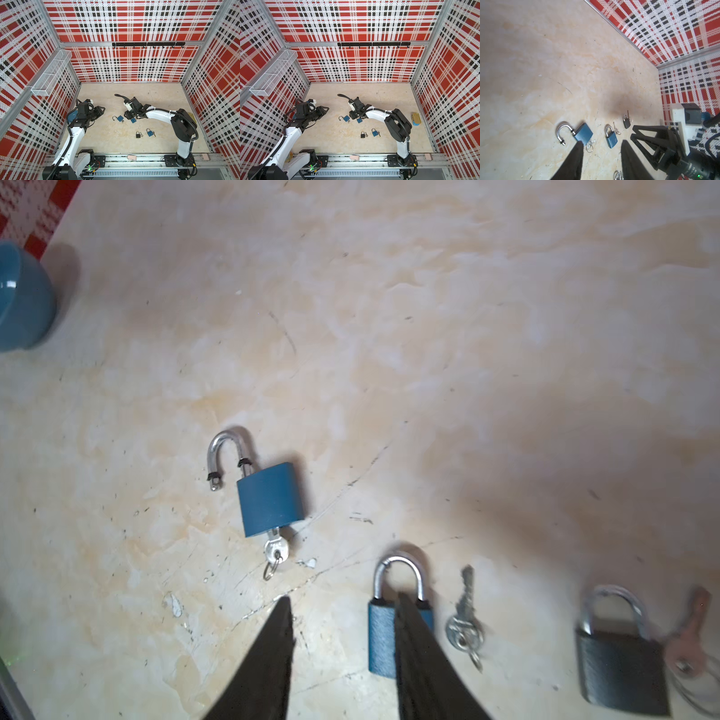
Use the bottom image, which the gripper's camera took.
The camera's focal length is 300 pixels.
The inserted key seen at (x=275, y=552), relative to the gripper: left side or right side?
Left
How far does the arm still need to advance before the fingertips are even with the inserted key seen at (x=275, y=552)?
About 94 millimetres
